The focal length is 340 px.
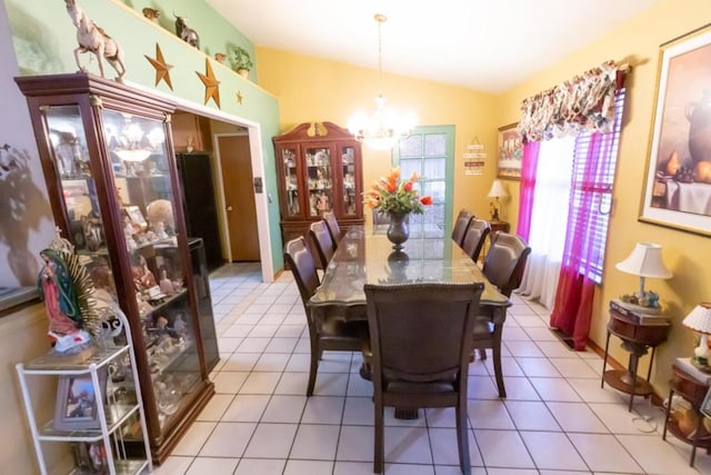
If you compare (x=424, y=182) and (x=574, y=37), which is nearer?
(x=574, y=37)

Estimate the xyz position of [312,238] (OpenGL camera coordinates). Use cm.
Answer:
(-33, -1, -263)

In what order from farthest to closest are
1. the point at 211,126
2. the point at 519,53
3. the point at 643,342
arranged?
the point at 211,126 → the point at 519,53 → the point at 643,342

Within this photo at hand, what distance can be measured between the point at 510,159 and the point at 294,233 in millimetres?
2914

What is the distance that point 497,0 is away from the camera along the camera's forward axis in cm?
220

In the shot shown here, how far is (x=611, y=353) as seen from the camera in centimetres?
240

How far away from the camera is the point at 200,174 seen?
15.6 ft

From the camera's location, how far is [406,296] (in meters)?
1.35

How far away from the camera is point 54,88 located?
1301mm

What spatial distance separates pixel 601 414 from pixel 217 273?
4.55 metres

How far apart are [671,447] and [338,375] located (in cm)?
183

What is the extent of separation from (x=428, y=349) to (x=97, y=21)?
7.57 feet

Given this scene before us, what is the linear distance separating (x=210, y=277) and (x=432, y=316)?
160 inches

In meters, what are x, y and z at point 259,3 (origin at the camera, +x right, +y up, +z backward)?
(-0.86, 2.09, -3.03)

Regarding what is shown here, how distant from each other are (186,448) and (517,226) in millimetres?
3669

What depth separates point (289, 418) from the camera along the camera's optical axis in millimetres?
1973

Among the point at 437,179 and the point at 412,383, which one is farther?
the point at 437,179

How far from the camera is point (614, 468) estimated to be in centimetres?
158

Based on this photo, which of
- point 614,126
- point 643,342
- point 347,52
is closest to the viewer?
point 643,342

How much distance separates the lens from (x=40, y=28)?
145 centimetres

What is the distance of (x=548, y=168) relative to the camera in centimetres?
317

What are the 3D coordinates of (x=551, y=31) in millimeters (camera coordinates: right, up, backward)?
(1440, 1510, -2488)

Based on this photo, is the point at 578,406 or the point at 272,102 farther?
the point at 272,102
